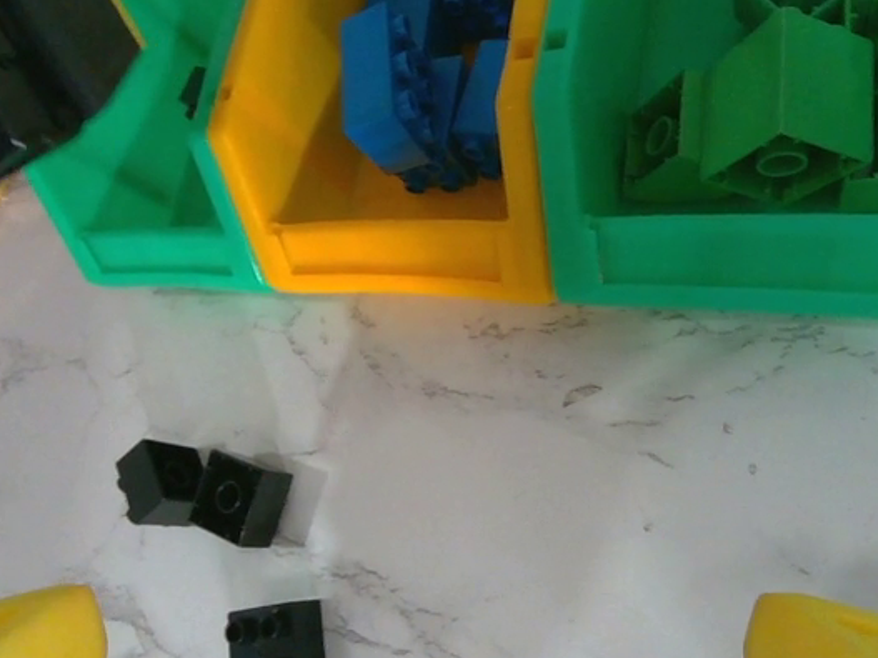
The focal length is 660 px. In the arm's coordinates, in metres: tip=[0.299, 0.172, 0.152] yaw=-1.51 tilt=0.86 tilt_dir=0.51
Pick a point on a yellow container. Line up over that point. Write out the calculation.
Yellow container: at (389, 257)
Spot straight below the gripper: (621, 604)
Offset right in the picture ≈ -0.062 m
Offset up in the picture ≈ 0.118 m
Picture right, in the arm's axes = (cos(yaw), sin(yaw)) = (cos(-1.51), sin(-1.51)) = (0.061, -0.998)
Picture up, in the arm's axes = (-sin(yaw), cos(yaw)) = (0.998, 0.061)
Move = offset right × picture right + offset up × picture up = -0.062 × (0.061, -0.998) + 0.118 × (0.998, 0.061) = (0.114, 0.069) m
Goal = tip + move = (0.299, 0.172) + (0.114, 0.069) = (0.413, 0.241) m
Distance to move = √(0.114² + 0.069²) = 0.133 m
Lined up already (within 0.02 m)? 0.133 ≥ 0.02, so no
